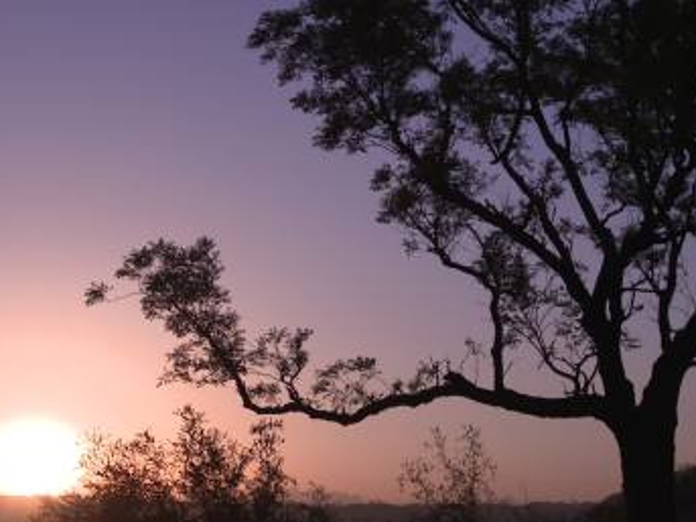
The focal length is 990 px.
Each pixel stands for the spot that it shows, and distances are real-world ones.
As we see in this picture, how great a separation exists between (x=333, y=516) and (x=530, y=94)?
887 centimetres

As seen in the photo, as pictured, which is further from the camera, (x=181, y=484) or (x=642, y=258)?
(x=642, y=258)

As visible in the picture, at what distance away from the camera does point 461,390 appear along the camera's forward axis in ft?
64.0

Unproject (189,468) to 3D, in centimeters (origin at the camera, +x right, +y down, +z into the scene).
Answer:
(-268, 349, 1679)

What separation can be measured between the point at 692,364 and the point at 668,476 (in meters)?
2.26

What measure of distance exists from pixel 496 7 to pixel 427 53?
164 centimetres

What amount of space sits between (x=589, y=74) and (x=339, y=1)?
5082mm

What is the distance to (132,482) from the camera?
1704cm

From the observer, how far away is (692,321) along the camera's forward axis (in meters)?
18.6

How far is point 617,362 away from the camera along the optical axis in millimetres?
18940

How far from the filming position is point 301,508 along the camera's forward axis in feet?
54.5

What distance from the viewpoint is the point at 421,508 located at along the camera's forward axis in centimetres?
1862

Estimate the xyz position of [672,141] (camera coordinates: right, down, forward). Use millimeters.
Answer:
(6123, -2263, 18551)

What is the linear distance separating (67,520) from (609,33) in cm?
1336

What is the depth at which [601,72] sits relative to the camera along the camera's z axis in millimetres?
18755

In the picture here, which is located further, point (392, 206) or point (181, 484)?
point (392, 206)

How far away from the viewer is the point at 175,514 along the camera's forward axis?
16.5 meters

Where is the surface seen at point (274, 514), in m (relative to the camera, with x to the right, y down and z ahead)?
(-1.20, 4.14, 16.29)

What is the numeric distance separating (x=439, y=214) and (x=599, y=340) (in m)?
4.13

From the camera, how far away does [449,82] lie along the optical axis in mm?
19396
